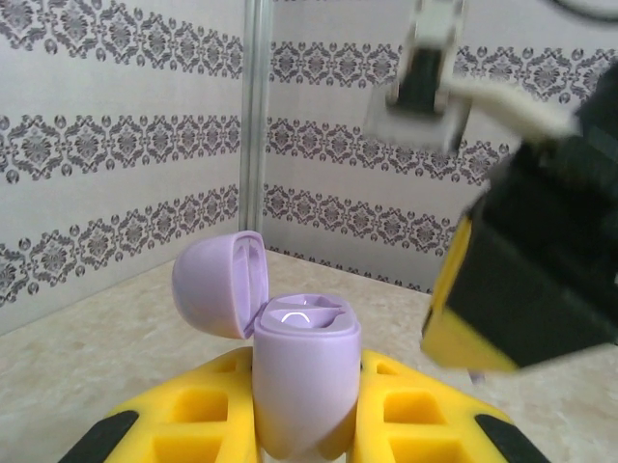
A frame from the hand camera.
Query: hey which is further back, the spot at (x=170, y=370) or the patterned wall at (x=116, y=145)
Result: The patterned wall at (x=116, y=145)
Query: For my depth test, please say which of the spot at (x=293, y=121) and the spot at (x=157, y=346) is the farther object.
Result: The spot at (x=293, y=121)
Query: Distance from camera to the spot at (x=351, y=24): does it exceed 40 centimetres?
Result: Yes
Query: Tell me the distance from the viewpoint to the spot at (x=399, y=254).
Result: 69.8 centimetres
